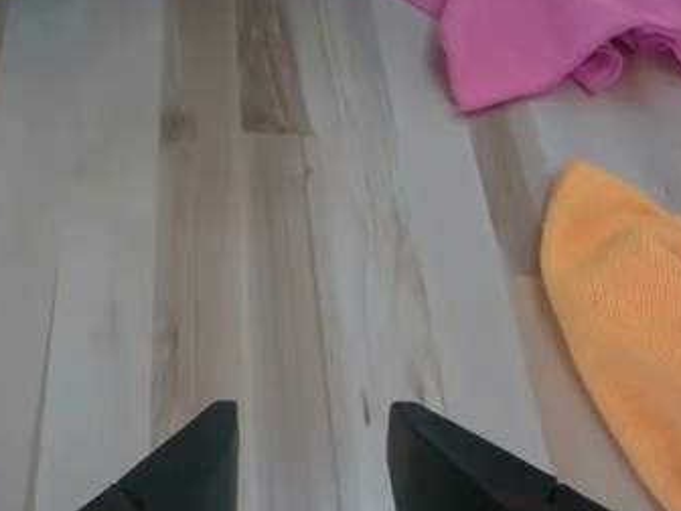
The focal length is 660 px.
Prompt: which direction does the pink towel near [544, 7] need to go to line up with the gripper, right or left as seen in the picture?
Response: Left.

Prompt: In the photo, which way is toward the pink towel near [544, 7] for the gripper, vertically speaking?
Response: Up.

